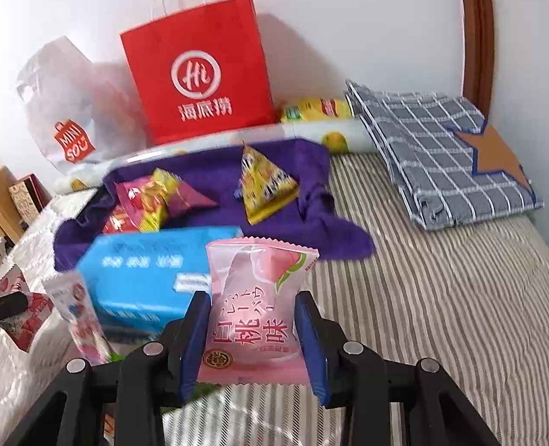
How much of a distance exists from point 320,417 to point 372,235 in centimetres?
18.8

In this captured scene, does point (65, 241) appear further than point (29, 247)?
No

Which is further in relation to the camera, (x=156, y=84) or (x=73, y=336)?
(x=156, y=84)

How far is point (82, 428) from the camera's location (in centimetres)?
3.8

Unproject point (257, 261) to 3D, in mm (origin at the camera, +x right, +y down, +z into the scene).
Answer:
(-8, 17, 118)

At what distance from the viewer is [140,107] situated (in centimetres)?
46.2

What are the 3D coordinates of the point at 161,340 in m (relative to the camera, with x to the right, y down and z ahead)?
(-0.038, 0.040, 0.078)

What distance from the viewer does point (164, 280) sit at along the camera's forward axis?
17.2cm

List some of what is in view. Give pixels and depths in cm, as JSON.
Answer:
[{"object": "pink peach packet", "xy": [256, 311], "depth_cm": 10.7}]

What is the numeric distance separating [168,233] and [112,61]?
489mm

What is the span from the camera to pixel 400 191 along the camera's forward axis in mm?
306

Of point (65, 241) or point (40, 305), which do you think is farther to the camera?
point (65, 241)

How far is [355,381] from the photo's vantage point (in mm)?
64

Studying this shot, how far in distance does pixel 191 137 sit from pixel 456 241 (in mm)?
444

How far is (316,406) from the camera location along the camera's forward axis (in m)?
0.15

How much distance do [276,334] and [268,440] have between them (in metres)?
0.10

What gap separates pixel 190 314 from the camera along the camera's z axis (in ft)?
0.31

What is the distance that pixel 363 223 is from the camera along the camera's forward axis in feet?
0.94
